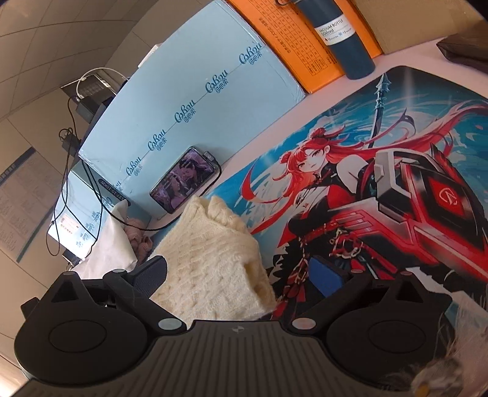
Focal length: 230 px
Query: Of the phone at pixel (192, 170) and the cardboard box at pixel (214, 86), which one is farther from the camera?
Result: phone
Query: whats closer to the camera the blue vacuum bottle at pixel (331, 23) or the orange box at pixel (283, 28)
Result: blue vacuum bottle
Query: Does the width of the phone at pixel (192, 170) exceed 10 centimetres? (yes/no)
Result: No
